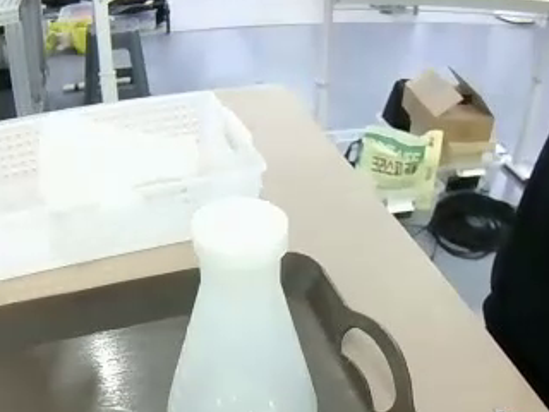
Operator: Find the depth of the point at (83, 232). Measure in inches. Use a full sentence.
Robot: The camera is separated from the point at (83, 232) by 22.1 in.
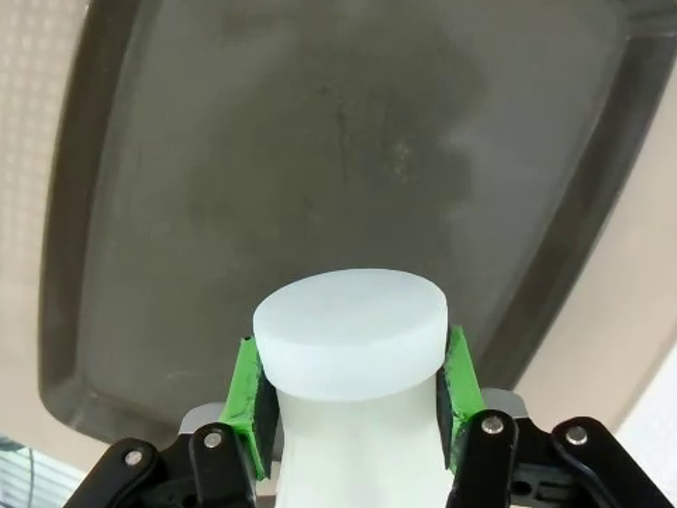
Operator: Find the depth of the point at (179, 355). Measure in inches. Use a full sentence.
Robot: The camera is separated from the point at (179, 355) by 12.2 in.
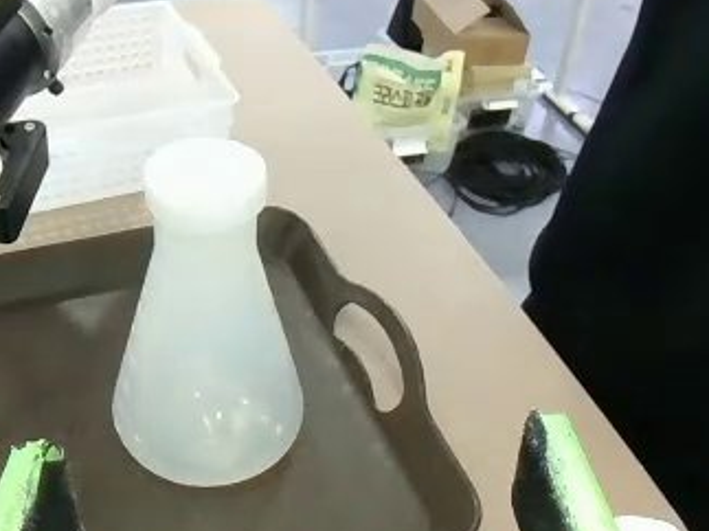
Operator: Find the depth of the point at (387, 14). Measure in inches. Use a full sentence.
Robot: The camera is separated from the point at (387, 14) by 124.7 in.
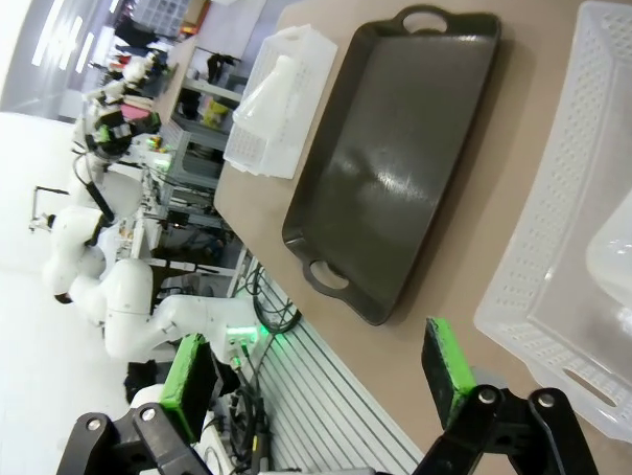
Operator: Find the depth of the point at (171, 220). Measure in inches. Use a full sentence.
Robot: The camera is separated from the point at (171, 220) by 94.0 in.
